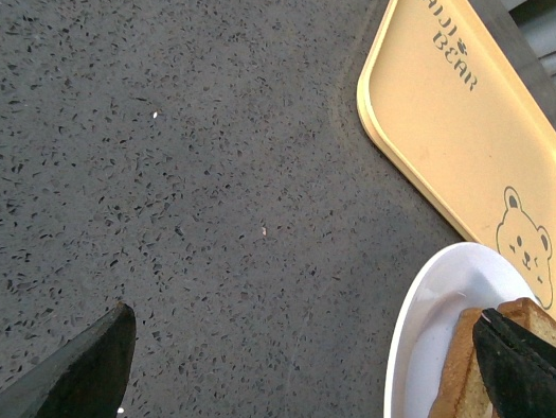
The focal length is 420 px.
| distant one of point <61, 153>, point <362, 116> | point <362, 116> |
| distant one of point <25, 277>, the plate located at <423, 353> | the plate located at <423, 353> |
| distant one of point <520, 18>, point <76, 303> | point <520, 18> |
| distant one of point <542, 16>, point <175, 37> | point <542, 16> |
